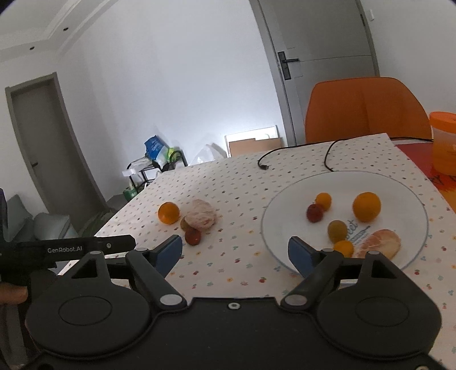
For the red fruit @ 314,213, the width is 24 millimeters.
For the white plate versus the pomelo wedge, closer to the camera is the pomelo wedge.
Measured from the camera, the farther of the orange and the green fruit @ 337,230 is the orange.
